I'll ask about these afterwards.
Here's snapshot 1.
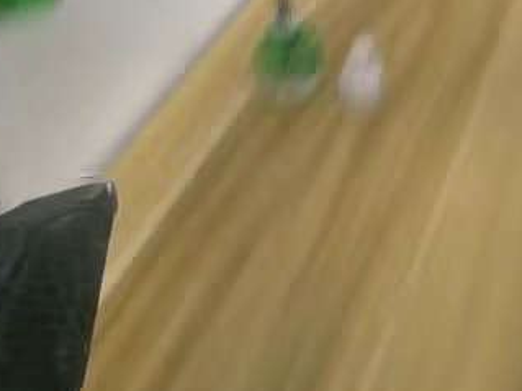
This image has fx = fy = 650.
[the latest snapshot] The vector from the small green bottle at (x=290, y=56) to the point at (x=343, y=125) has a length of 0.057 m.
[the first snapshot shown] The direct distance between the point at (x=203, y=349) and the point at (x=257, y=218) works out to 0.083 m.
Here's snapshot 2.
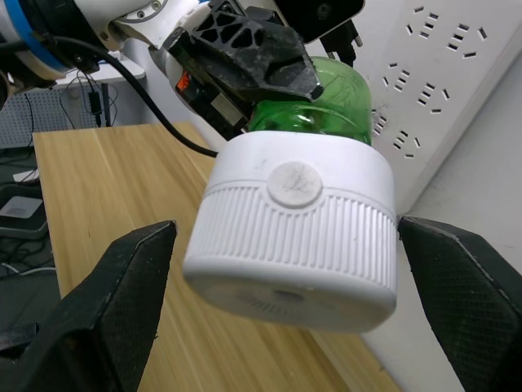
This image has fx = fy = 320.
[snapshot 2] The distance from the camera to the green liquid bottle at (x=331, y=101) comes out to 0.103 m.
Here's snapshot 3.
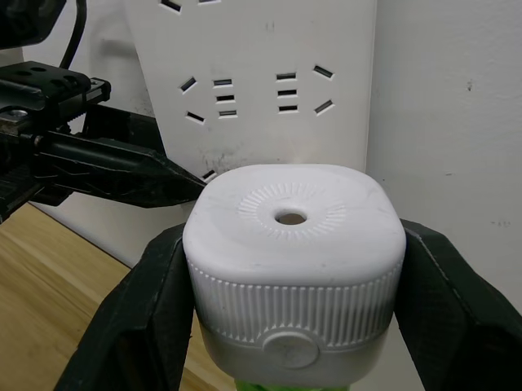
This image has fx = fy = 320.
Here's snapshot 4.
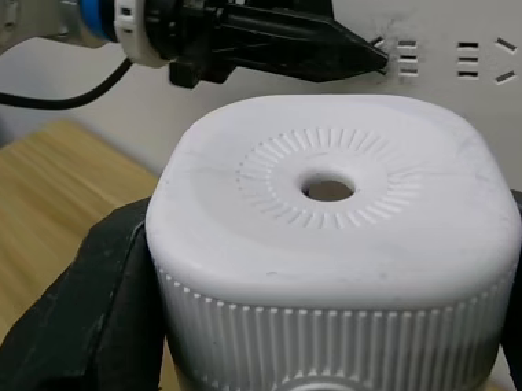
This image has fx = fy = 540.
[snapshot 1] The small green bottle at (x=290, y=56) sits 0.421 m from the camera.
